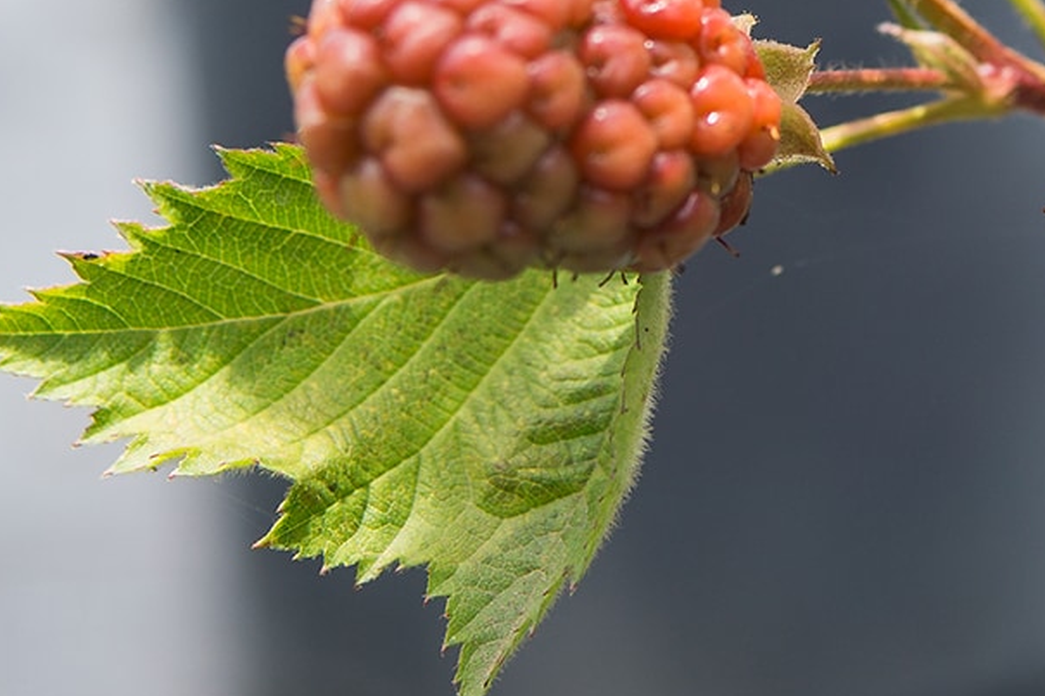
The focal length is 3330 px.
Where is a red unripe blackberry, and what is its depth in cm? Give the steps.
Pixel: (527, 101)
Opposite edges: (289, 66), (778, 137)
Apparent size = √((778 - 289)² + (137 - 66)²) = 494 px
True size ≈ 2.5 cm
Depth = focal length · true size / apparent size = 3330 · 2.5 / 494 = 16.9 cm
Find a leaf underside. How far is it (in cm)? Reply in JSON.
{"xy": [361, 391], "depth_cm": 20.0}
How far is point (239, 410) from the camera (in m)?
0.20
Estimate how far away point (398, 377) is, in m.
0.20
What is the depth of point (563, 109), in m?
0.17
